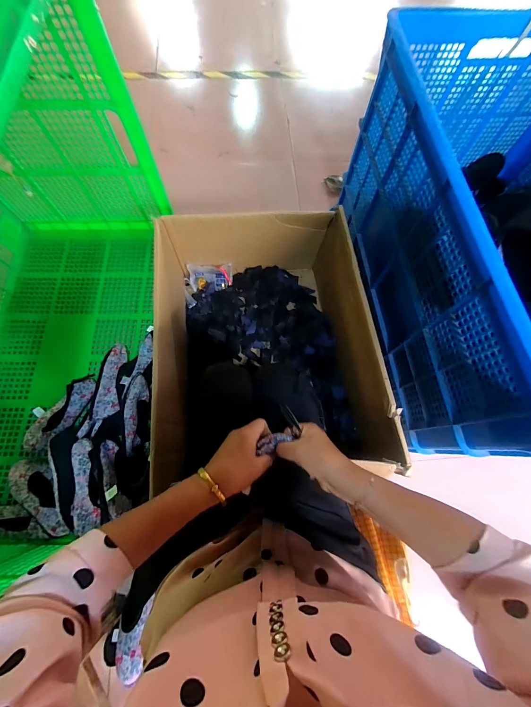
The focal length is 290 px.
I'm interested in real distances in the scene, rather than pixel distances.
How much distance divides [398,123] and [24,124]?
89.3cm

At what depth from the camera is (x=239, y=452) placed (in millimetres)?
367

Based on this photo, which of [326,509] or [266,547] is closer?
[266,547]

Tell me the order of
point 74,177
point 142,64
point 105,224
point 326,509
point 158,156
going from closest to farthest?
1. point 326,509
2. point 74,177
3. point 105,224
4. point 158,156
5. point 142,64

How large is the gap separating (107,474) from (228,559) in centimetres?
43.6

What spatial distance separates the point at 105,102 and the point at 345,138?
1008 mm

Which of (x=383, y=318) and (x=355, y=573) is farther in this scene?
(x=383, y=318)

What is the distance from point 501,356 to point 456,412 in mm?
157

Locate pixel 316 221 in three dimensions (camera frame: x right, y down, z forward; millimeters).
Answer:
(141, -367, 803)

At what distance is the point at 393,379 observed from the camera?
760mm

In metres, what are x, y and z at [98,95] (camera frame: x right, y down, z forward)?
(-0.382, -0.591, 0.662)

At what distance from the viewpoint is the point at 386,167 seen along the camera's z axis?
2.371ft

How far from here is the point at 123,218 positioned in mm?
1029

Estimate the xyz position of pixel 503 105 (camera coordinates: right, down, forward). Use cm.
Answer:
(69.1, -72.3, 84.2)

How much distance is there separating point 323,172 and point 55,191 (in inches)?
38.61

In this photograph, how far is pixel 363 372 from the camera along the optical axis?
736mm

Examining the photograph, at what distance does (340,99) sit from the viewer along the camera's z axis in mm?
1358

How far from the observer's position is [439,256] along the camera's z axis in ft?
1.847

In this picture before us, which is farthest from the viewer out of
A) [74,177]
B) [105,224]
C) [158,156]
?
[158,156]

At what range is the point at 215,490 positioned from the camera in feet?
1.111

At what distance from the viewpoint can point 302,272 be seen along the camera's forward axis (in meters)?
1.034

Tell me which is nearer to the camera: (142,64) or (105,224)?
(105,224)

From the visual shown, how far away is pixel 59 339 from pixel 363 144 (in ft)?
3.551
